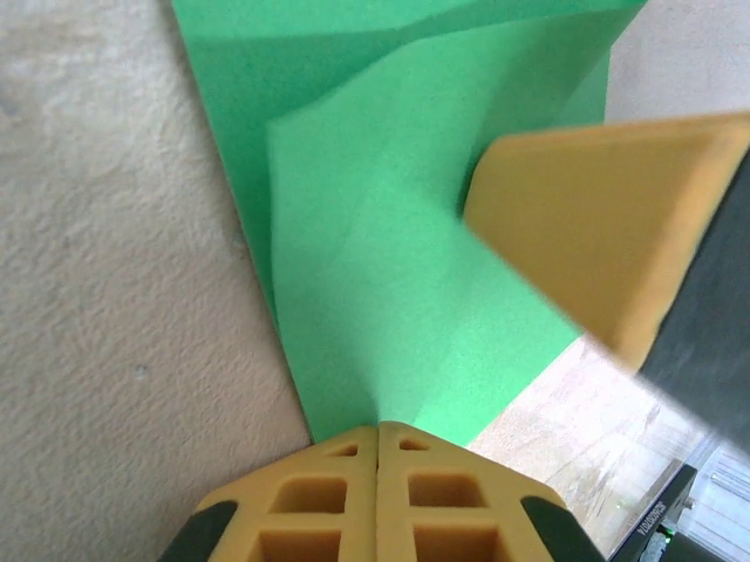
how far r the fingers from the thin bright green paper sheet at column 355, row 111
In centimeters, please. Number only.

6.5

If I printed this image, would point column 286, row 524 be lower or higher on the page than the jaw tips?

lower

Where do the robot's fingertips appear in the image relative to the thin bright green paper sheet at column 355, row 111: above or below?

below

